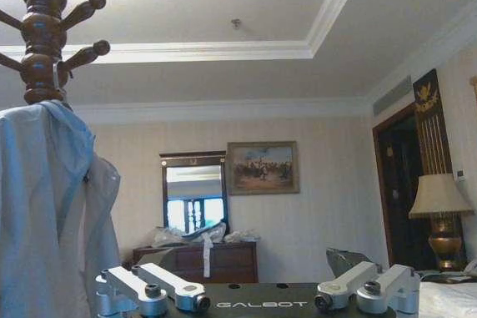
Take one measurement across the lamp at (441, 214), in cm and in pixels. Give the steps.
True size ≈ 57.9 cm
Opposite edges: (419, 178), (460, 246)
Size in pixels = √((460 − 419)² + (246 − 178)²) = 79 px
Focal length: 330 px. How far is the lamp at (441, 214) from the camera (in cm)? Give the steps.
Depth = focal length × true size ÷ size in pixels = 330 × 57.9 ÷ 79 = 241.9 cm
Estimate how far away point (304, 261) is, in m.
3.691
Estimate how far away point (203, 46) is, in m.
2.913
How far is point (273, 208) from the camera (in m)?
3.764
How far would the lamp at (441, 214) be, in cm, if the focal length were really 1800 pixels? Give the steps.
Depth = focal length × true size ÷ size in pixels = 1800 × 57.9 ÷ 79 = 1319.2 cm
